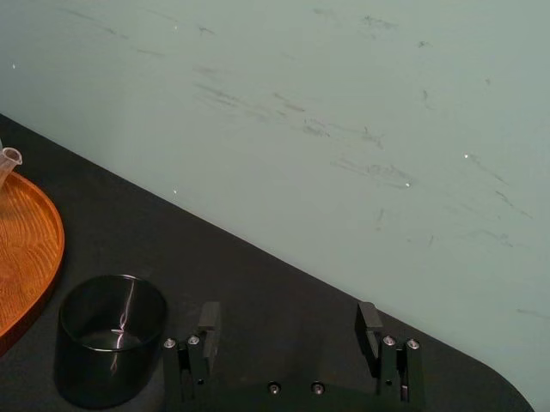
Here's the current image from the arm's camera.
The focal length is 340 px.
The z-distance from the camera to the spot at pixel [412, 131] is 36.1 centimeters.
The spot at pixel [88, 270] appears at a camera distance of 31.9 centimeters.
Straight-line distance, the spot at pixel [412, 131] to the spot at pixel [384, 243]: 13.5 centimeters.
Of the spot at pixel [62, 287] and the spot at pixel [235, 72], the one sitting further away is the spot at pixel [235, 72].
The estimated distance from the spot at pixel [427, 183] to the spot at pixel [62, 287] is 37.6 centimeters.
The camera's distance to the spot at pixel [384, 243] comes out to 41.2 centimeters.
